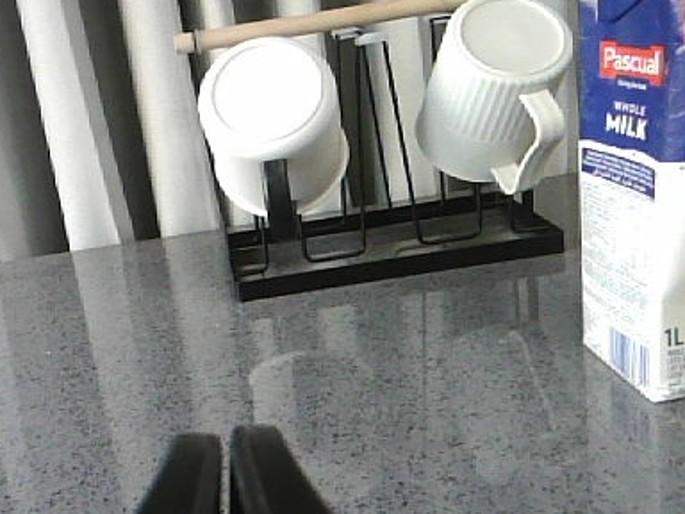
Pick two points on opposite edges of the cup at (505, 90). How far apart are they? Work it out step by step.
Actual span: about 8.0 cm
Edges: (434, 69), (558, 107)
Span in the image = sqrt((558 - 434)^2 + (107 - 69)^2) = 130 px
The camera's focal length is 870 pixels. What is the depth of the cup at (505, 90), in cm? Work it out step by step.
Depth = focal length * actual span / span in the image = 870 * 8.0 / 130 = 53.5 cm
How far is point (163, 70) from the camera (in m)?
0.71
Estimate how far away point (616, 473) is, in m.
0.34
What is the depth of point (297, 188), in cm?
56.0
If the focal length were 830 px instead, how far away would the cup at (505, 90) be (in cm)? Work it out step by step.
Depth = focal length * actual span / span in the image = 830 * 8.0 / 130 = 51.1 cm
